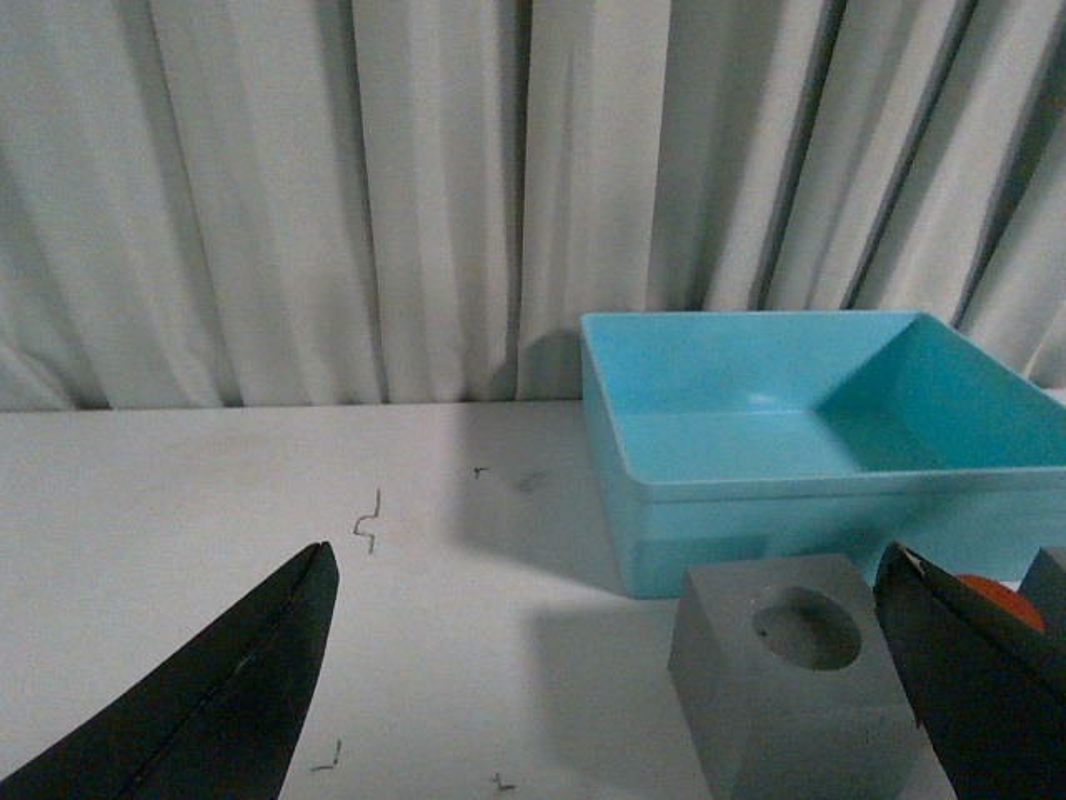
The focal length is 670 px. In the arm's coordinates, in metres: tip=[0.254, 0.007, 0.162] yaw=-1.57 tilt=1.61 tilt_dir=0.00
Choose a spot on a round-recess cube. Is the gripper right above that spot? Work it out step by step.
Round-recess cube: pixel (800, 669)
Spot straight below the gripper: below the image
Offset right in the image ≈ 0.114 m
Offset up in the image ≈ 0.120 m
Image right, in the arm's axes = (cos(yaw), sin(yaw)) = (cos(-1.57), sin(-1.57)) = (0.001, -1.000)
Image up, in the arm's axes = (-sin(yaw), cos(yaw)) = (1.000, 0.001)
Move = offset right * image right + offset up * image up = 0.114 * (0.001, -1.000) + 0.120 * (1.000, 0.001) = (0.120, -0.114) m
New position = tip + move = (0.254, 0.007) + (0.120, -0.114) = (0.374, -0.107) m
Length of the move = sqrt(0.120^2 + (-0.114)^2) = 0.166 m
Lined up (within 0.02 m)? 0.166 >= 0.02, so no
